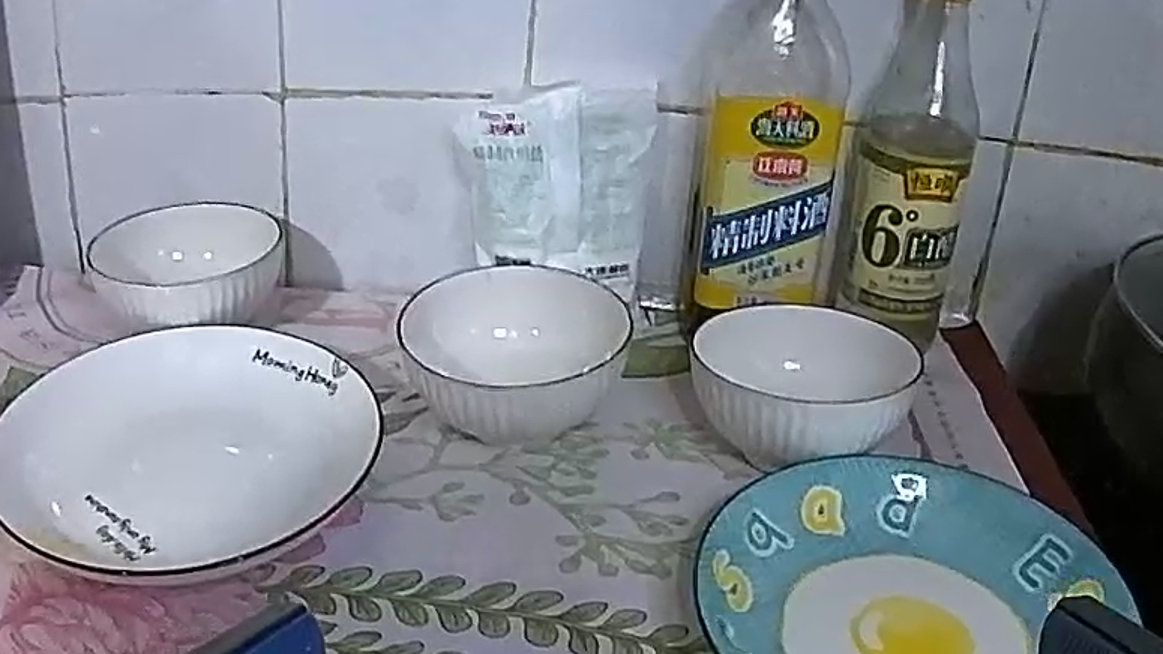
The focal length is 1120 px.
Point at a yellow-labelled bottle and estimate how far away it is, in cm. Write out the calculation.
Location: (776, 60)
Opposite edges: (708, 115), (843, 123)
Span in pixels = sqrt((843 - 708)^2 + (123 - 115)^2) = 135 px
True span: about 7.6 cm
Depth = focal length * true span / span in pixels = 1120 * 7.6 / 135 = 63.1 cm
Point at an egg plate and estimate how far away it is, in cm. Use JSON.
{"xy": [877, 602], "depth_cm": 49.3}
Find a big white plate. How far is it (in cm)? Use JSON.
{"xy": [176, 453], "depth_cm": 53.5}
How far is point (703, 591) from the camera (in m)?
0.452
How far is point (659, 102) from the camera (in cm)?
66.1
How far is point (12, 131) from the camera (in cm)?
63.5
